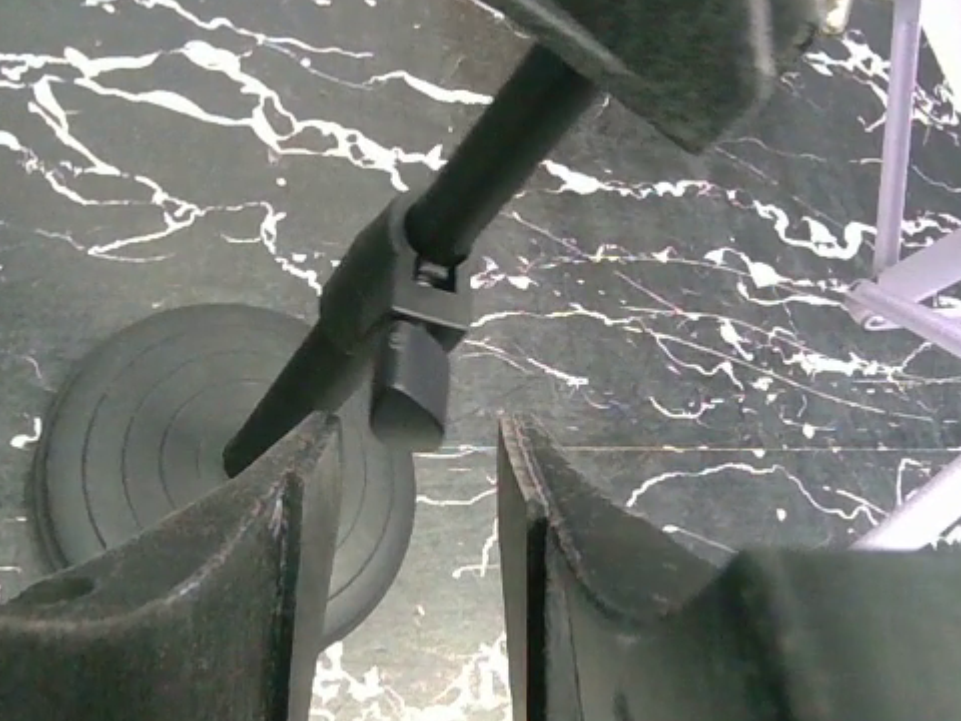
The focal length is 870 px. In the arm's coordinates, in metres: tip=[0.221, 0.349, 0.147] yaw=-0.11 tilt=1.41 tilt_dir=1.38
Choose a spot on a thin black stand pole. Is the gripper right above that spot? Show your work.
Thin black stand pole: pixel (543, 99)
Where the gripper would land: (414, 430)
Offset right in the image: about -0.005 m, after correcting for the viewing angle (in raw pixels, the point is right of the landing spot)
Offset up in the image: about 0.027 m
Image right, in the arm's axes = (cos(yaw), sin(yaw)) = (cos(-0.11), sin(-0.11)) = (0.994, -0.110)
Image up, in the arm's axes = (-sin(yaw), cos(yaw)) = (0.110, 0.994)
Move = offset right * image right + offset up * image up = -0.005 * (0.994, -0.110) + 0.027 * (0.110, 0.994) = (-0.002, 0.027) m
New position = tip + move = (0.221, 0.349) + (-0.002, 0.027) = (0.219, 0.376) m
Length of the move = sqrt((-0.002)^2 + 0.027^2) = 0.027 m
Lined up (within 0.02 m)? 0.027 >= 0.02, so no
